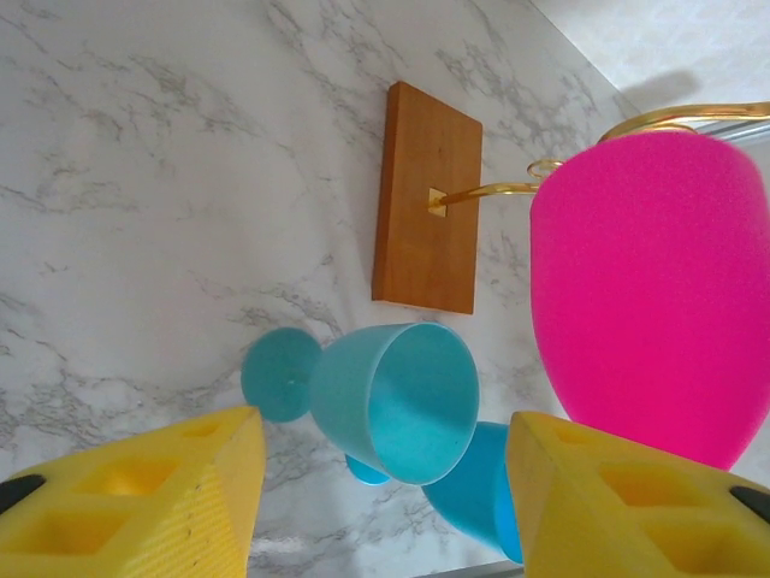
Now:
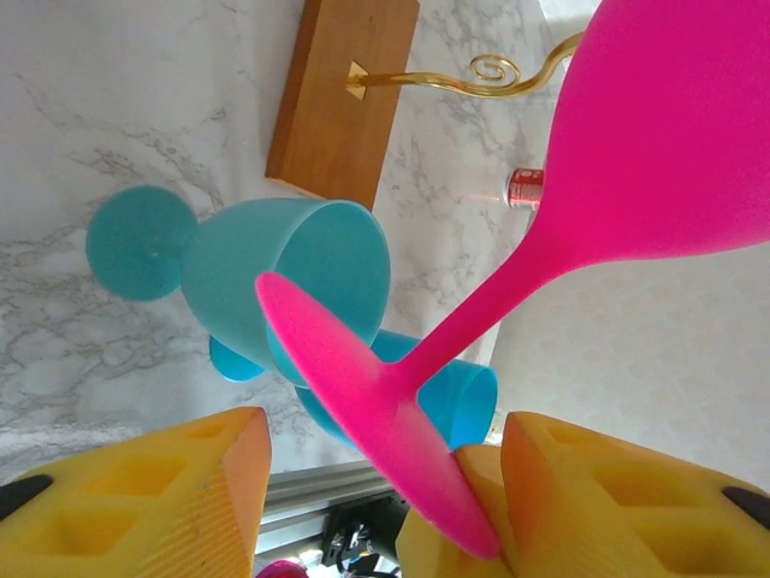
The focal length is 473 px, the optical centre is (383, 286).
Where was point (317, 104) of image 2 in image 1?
[405, 231]
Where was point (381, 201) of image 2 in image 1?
[483, 298]
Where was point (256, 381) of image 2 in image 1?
[390, 483]
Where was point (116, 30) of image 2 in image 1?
[247, 221]
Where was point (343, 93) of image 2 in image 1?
[426, 215]
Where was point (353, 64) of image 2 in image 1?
[431, 190]
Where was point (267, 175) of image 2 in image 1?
[373, 298]
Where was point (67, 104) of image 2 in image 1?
[221, 281]
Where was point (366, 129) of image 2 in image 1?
[453, 240]
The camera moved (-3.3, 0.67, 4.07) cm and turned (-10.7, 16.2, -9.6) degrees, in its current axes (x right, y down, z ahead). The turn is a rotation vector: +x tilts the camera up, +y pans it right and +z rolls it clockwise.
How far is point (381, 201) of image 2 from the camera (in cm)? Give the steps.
Same point in image 1: (483, 298)
Lens distortion: small
Corrected for the turn = (483, 298) rotated by (10.7, -16.2, 9.6) degrees = (352, 215)
Parallax in x = 352 - 381 = -29 px
Pixels from centre = 352 - 383 = -31 px
Depth = (focal length * move right - pixels from centre * move ahead) / parallax = (473 * (-3.3) - (-31) * 4.07) / (-29) = (-1560.9 - (-126.17)) / (-29) = -1434.73 / (-29) = 49.5 cm
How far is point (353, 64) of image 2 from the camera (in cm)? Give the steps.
Same point in image 1: (431, 190)
Lens distortion: small
Corrected for the turn = (431, 190) rotated by (10.7, -16.2, 9.6) degrees = (320, 91)
Parallax in x = 320 - 353 = -33 px
Pixels from centre = 320 - 383 = -63 px
Depth = (focal length * move right - pixels from centre * move ahead) / parallax = (473 * (-3.3) - (-63) * 4.07) / (-33) = (-1560.9 - (-256.41)) / (-33) = -1304.49 / (-33) = 39.5 cm
